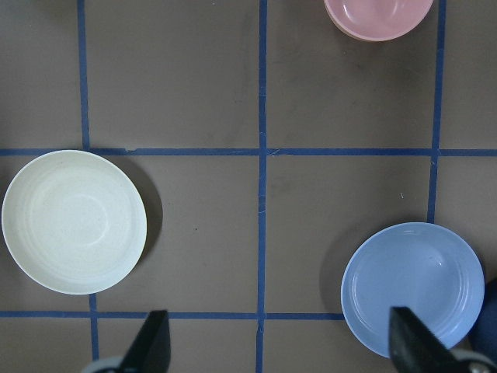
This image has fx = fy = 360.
<question>How much further along its pointing direction must the tool tip go to reach the level of the pink plate @ (366, 19)?</question>
<answer>The pink plate @ (366, 19) is 344 millimeters ahead.</answer>
<question>Range to the blue plate @ (418, 266)?</question>
<answer>514 millimeters or so.</answer>
<question>left/right + up/down from the gripper's centerline to the pink plate @ (366, 19)</question>
<answer>Approximately 141 millimeters right and 241 millimeters up.</answer>
<question>Sideways, where's the blue plate @ (418, 266) compared to the fingertips?</question>
<answer>About 226 millimeters right.</answer>
